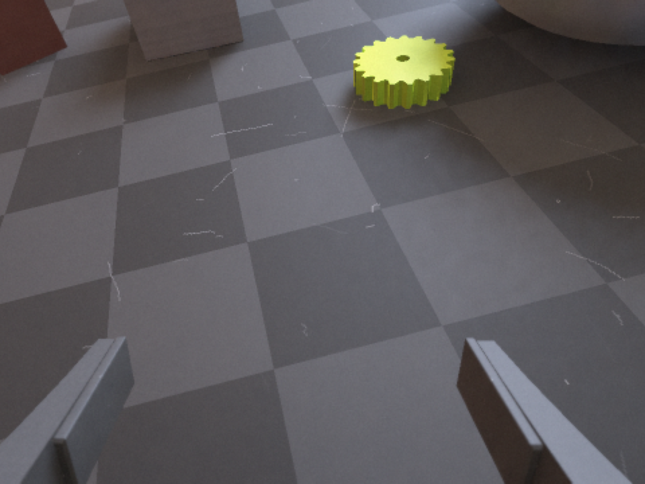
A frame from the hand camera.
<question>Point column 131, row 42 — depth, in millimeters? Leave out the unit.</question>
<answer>281</answer>
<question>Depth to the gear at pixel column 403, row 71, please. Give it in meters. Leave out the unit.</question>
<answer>0.201</answer>
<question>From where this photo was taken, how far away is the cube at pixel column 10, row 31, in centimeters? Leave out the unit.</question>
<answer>25.8</answer>
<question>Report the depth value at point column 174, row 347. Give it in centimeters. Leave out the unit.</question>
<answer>13.0</answer>
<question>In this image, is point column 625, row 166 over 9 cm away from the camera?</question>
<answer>yes</answer>
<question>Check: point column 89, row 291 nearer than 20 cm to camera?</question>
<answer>yes</answer>
